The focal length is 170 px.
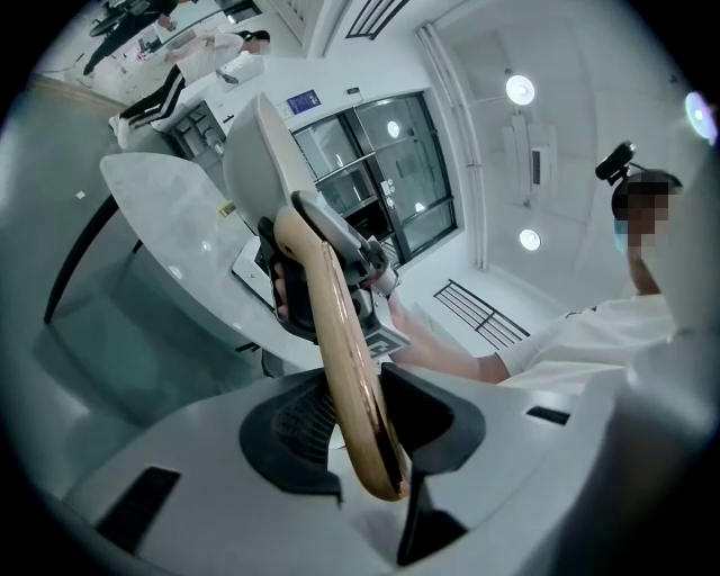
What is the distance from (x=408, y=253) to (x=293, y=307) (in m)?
4.222

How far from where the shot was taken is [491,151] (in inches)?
93.50

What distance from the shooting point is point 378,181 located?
3.018m

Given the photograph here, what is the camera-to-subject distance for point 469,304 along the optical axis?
12.722 feet

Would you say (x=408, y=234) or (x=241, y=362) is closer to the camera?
(x=241, y=362)

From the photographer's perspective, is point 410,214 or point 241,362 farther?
point 410,214

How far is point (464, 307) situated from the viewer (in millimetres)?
3899

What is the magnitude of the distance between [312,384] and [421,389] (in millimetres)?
57

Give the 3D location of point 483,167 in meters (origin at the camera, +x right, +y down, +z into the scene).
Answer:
(2.703, -2.585, 2.778)

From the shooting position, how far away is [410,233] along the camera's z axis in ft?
12.921

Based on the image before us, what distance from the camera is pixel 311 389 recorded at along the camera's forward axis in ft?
0.259

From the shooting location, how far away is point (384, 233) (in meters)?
3.686

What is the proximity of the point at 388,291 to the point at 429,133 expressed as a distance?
470.2 cm

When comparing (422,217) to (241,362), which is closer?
(241,362)

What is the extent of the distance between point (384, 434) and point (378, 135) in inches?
158.27

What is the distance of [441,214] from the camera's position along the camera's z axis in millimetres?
4020

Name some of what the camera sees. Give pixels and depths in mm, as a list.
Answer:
- wooden handle (343, 338): 94 mm

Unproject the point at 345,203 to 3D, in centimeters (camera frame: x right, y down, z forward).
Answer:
(-26.3, -159.3, 310.1)
